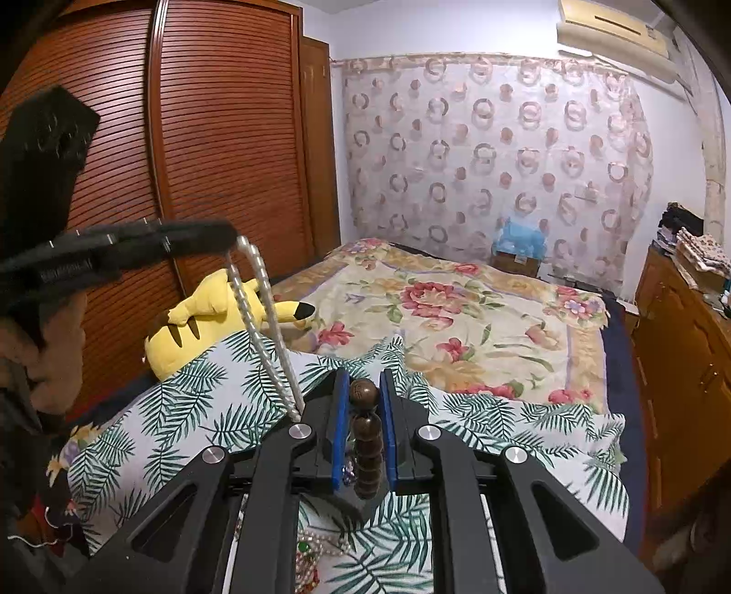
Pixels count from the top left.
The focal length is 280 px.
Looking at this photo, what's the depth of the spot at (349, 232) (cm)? Roughly 246.0 cm from the viewpoint.
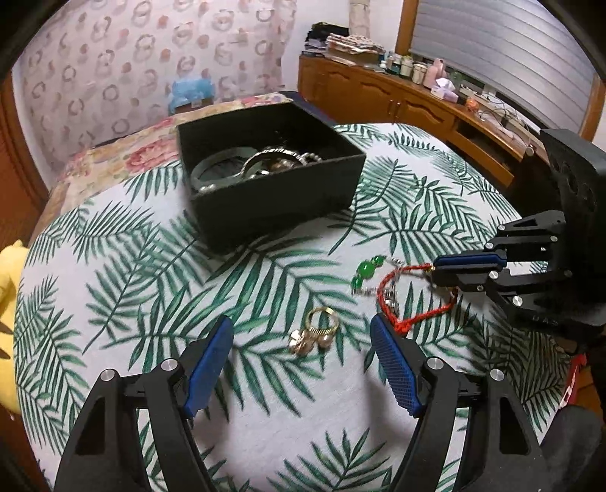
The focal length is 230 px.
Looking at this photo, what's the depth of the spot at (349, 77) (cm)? Roughly 125.6 cm from the viewpoint.
